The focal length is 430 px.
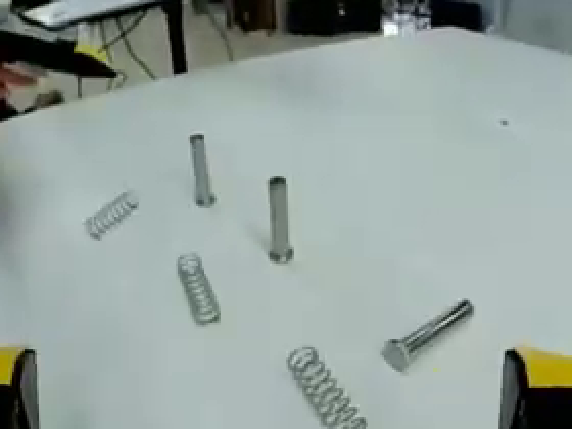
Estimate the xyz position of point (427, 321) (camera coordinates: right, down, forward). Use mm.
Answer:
(80, 62, 231)

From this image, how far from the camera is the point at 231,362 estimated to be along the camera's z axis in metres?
0.22

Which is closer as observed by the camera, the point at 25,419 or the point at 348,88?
the point at 25,419

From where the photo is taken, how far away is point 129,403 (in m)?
0.19

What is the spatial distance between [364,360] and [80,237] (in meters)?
0.23

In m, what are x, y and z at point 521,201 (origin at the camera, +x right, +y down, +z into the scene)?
(0.205, -0.007, 0.337)

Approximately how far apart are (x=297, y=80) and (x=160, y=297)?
0.49 meters

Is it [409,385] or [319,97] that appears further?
[319,97]

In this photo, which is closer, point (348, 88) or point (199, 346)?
point (199, 346)

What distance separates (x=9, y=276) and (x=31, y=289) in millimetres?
29

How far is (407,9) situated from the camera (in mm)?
4868

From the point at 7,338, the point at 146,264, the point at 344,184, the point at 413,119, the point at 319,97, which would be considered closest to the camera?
the point at 7,338

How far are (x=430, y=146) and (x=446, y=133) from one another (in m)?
0.05

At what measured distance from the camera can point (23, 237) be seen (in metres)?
0.31

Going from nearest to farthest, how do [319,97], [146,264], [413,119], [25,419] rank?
[25,419], [146,264], [413,119], [319,97]

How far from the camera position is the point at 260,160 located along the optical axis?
422 millimetres

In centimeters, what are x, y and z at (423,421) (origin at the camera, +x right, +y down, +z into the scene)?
(6.5, 9.8, 18.0)

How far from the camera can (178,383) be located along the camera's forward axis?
0.674 ft

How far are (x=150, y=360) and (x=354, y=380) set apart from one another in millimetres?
107

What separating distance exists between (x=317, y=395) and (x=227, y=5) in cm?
560.2

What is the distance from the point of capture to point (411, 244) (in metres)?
0.30

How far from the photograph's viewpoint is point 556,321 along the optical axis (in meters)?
0.22

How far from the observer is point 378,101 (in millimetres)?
565
